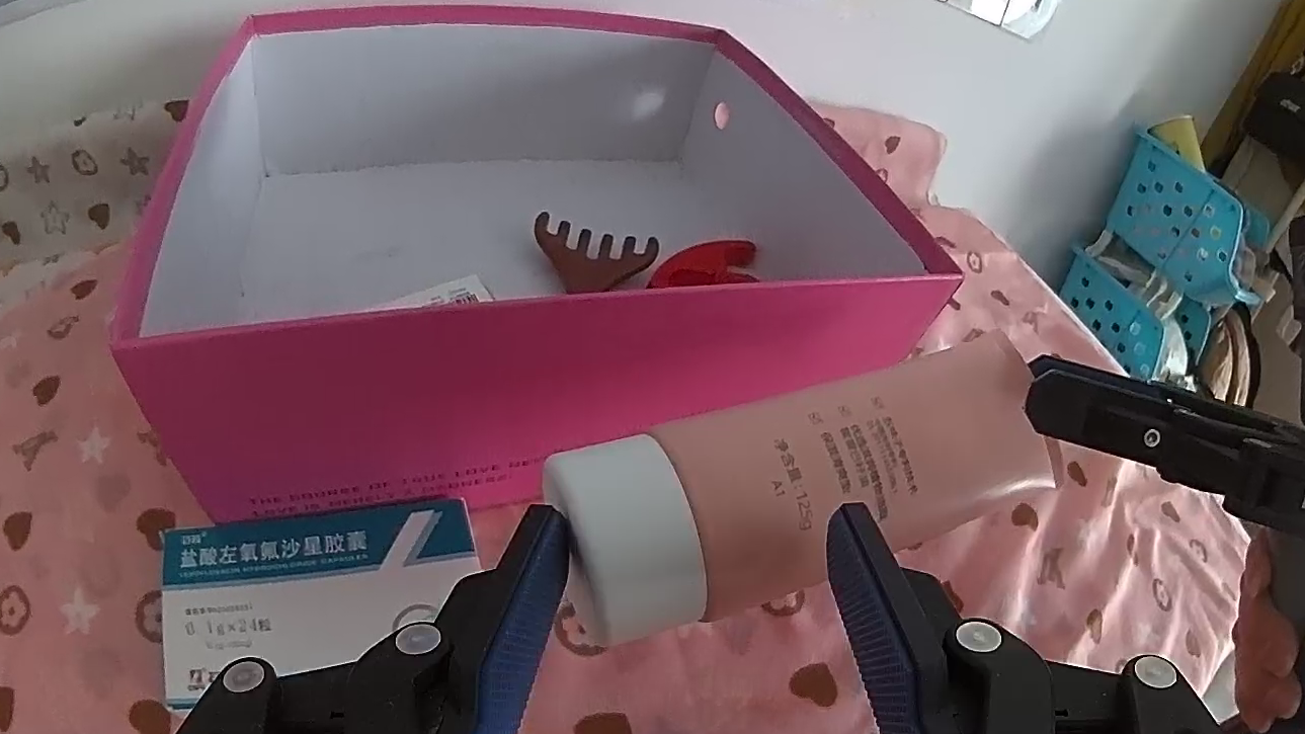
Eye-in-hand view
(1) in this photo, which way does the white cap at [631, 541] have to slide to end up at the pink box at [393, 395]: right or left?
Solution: left
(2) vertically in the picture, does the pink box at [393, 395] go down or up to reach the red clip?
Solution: up
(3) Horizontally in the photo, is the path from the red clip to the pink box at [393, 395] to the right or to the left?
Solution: left
